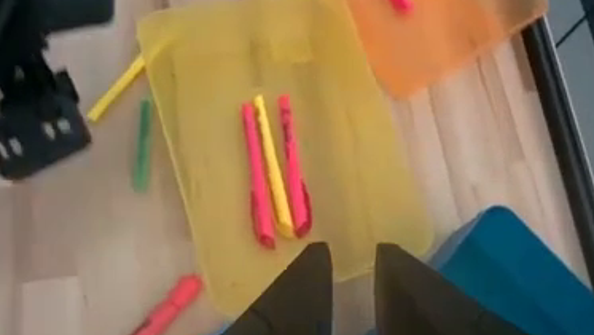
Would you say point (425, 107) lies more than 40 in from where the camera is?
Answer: no
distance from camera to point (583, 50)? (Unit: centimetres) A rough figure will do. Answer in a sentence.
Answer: Point (583, 50) is at a depth of 173 cm.
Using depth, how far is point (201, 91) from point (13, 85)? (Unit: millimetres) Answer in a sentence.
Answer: Point (201, 91) and point (13, 85) are 195 mm apart.
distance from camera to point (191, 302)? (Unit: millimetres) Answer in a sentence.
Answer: Point (191, 302) lies at roughly 430 mm from the camera.
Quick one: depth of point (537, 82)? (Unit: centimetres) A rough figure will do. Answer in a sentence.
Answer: Seen from the camera, point (537, 82) lies at a depth of 57 cm.
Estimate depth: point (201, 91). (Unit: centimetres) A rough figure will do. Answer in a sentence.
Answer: Along the camera's viewing axis, point (201, 91) is 49 cm out.
